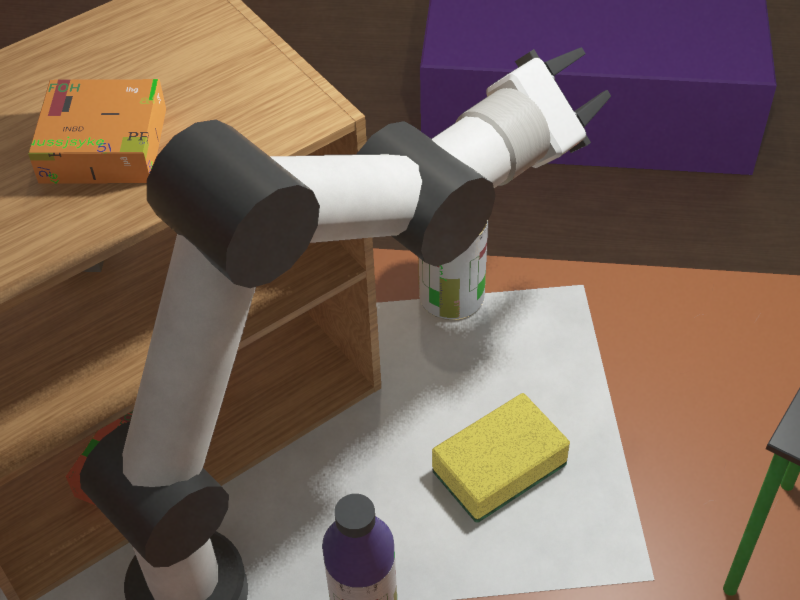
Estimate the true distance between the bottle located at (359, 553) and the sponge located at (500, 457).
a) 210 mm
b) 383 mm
a

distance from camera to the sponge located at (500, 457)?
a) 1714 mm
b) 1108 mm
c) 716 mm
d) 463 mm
b

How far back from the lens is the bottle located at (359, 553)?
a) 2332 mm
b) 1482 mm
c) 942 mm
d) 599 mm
c

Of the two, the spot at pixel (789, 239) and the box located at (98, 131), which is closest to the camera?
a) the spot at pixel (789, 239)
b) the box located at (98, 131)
b

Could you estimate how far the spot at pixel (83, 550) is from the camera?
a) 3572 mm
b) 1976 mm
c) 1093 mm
c

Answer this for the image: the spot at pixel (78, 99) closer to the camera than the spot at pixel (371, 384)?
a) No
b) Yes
b

